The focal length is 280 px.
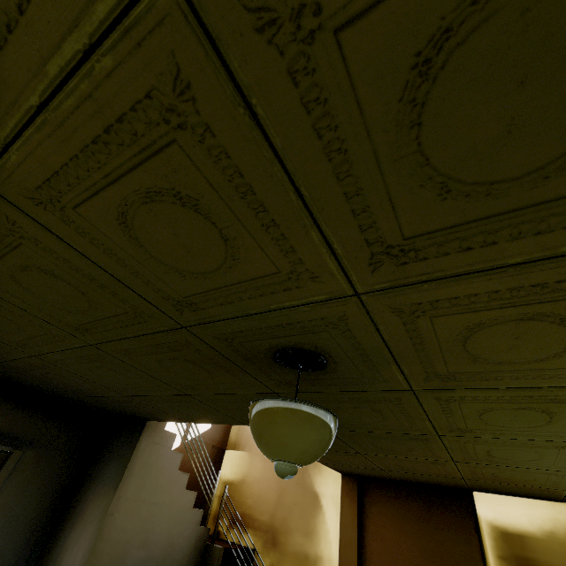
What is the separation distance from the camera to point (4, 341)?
238 centimetres

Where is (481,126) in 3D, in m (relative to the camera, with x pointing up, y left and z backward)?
(0.34, -0.43, -0.61)

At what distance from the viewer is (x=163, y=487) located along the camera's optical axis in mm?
4219

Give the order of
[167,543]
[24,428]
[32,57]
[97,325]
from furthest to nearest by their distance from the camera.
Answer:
1. [167,543]
2. [24,428]
3. [97,325]
4. [32,57]

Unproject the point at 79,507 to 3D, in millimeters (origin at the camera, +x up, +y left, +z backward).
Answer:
(-3048, 2772, -3848)

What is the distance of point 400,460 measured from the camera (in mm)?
3359

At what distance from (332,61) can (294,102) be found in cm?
11

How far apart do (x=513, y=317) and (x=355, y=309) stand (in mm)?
575

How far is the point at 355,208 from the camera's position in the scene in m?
0.82

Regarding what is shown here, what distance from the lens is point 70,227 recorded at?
1.10 meters

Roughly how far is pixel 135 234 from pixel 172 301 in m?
0.43

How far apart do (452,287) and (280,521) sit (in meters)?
6.08

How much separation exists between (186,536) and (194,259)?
5279 mm

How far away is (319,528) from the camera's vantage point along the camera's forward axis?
4836mm

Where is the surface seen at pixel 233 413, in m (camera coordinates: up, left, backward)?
(-1.37, 0.52, -2.97)

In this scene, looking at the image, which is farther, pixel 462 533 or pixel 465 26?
pixel 462 533

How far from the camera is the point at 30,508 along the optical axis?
3.69 metres

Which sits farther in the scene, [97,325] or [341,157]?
[97,325]

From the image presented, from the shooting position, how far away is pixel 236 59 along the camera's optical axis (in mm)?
590

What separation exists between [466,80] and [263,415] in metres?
1.34

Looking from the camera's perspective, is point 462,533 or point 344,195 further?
point 462,533

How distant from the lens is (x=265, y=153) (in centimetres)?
74

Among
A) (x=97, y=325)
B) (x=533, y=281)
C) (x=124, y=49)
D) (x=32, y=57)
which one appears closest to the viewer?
(x=124, y=49)
